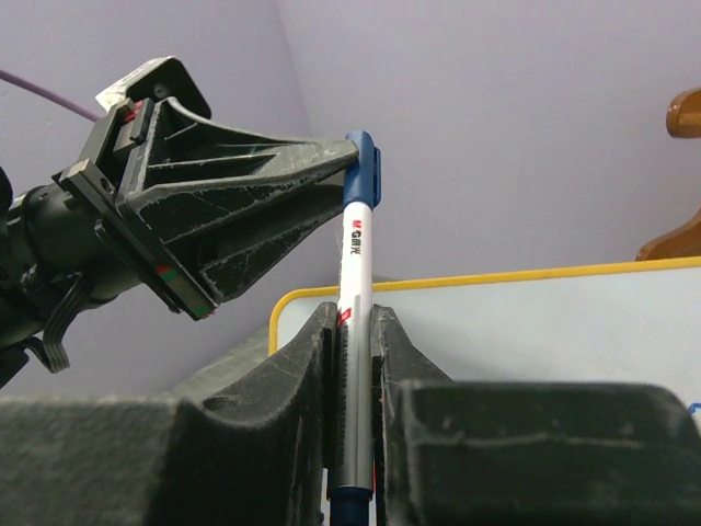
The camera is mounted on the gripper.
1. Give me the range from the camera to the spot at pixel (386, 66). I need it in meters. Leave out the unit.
0.737
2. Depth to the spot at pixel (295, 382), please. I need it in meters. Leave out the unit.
0.089
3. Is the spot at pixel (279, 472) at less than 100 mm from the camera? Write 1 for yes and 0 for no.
1
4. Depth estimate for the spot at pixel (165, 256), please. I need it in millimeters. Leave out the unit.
183
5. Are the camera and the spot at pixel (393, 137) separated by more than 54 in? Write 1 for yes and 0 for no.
0
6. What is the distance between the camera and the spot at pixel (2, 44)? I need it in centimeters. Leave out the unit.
58.6
